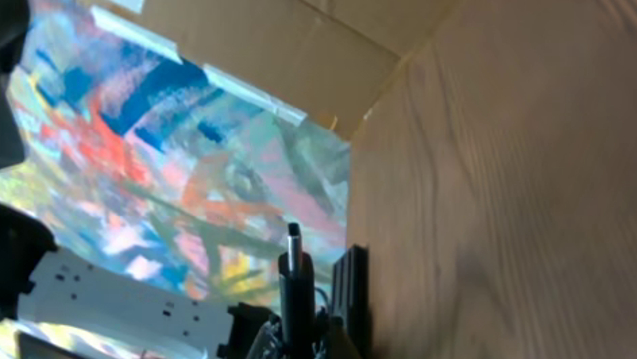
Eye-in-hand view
Operator: Need depth of pixel (x=293, y=161) from the camera.
Robot: ~103.4 cm
Operator: What distance separates pixel (x=230, y=284) from the camera?
Robot: ~138.9 cm
Operator: How far from the camera would you say pixel (x=56, y=199) is?
Robot: ~120.0 cm
Operator: i need the depth for pixel (x=397, y=151)
Robot: ~69.2 cm
Operator: Which lies at a shorter distance from the camera: pixel (x=62, y=7) or pixel (x=347, y=270)?
Robot: pixel (x=347, y=270)
Operator: How far does pixel (x=107, y=127) lie from the point of view of this shot?
Robot: ~101.8 cm
